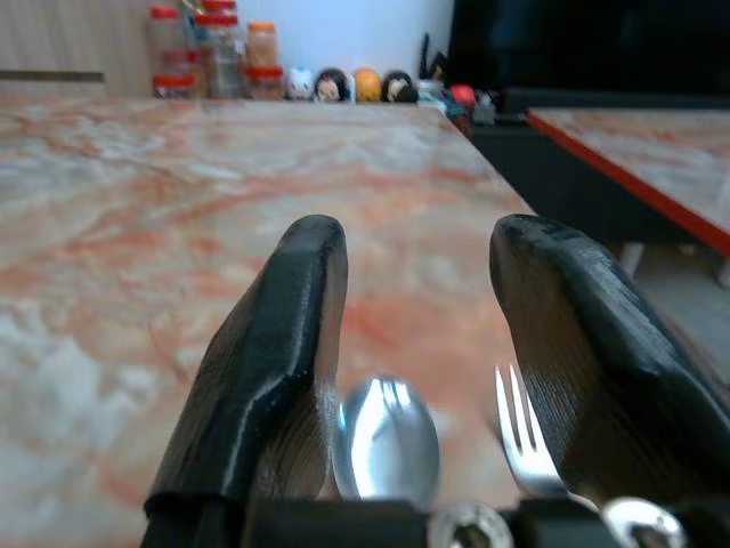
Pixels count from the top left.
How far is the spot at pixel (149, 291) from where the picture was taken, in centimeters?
about 25.7 cm

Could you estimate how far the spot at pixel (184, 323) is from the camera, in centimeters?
about 23.1 cm

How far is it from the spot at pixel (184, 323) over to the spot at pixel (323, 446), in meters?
about 0.182 m

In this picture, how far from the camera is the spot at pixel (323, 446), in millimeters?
about 70 mm

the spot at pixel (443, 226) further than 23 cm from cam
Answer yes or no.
yes

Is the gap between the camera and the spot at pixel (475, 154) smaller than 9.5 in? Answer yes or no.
no

